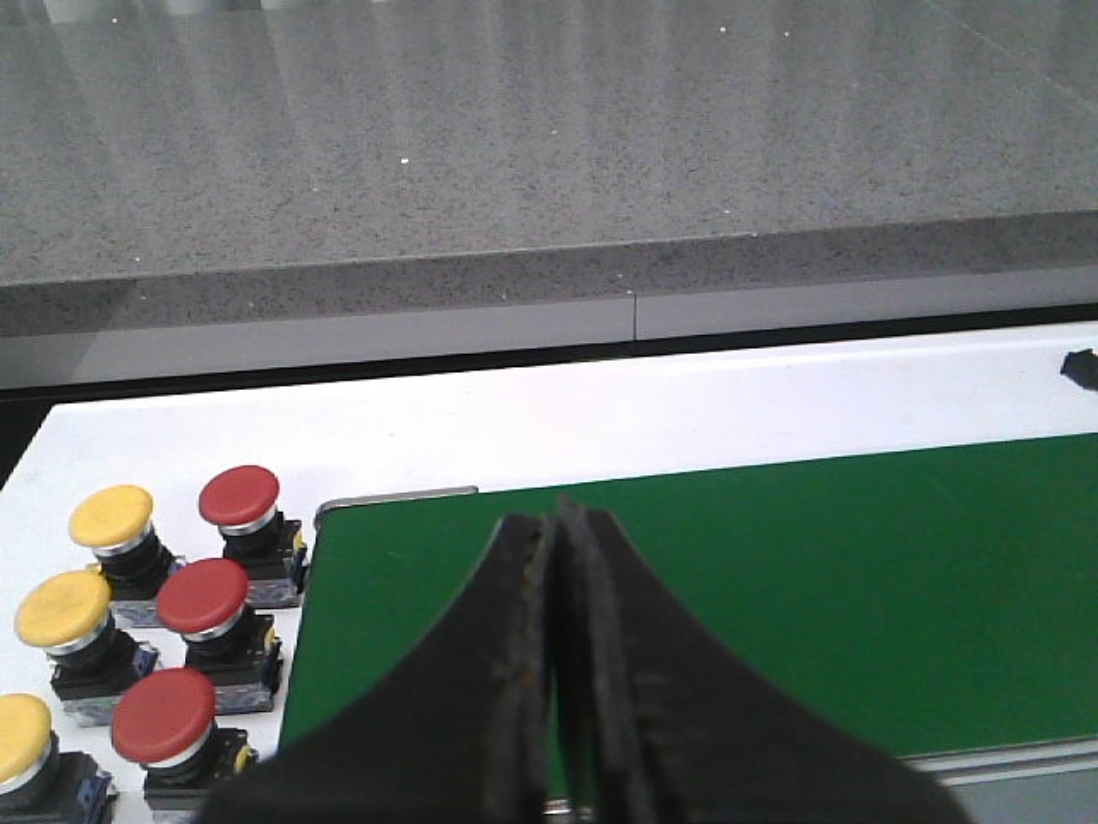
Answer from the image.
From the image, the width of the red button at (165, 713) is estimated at 38 millimeters.
